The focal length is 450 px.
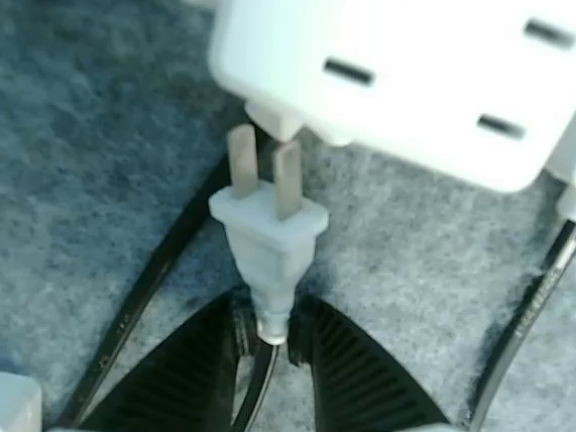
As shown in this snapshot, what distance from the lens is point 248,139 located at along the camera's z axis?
0.091 m

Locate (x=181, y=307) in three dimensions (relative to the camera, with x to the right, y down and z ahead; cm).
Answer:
(-2.8, 2.4, 11.9)

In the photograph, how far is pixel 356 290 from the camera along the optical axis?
0.111 m

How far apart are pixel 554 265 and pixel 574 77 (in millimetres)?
62

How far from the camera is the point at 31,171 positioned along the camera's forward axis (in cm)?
10.5

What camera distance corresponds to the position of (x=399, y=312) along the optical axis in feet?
0.371

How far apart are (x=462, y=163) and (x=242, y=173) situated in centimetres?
4.4

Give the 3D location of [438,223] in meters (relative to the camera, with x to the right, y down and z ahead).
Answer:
(0.035, 0.002, 0.104)

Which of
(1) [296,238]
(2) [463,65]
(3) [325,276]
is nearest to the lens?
(2) [463,65]

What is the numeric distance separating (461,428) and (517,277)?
0.049 meters

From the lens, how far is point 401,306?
112 millimetres

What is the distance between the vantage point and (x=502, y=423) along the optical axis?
0.412ft

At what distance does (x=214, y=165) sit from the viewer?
0.104 meters

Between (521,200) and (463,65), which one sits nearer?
(463,65)

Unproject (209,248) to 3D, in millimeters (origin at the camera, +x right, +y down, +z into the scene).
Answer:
(-19, 8, 114)

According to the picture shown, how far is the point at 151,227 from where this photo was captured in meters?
0.111

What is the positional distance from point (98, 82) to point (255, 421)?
9.7cm

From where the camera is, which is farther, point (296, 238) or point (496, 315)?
point (496, 315)

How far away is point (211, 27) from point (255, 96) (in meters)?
0.037

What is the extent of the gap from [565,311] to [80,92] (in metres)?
0.125

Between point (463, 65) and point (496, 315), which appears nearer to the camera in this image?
point (463, 65)

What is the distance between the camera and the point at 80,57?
0.098m

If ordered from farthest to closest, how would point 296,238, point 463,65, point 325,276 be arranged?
point 325,276
point 296,238
point 463,65
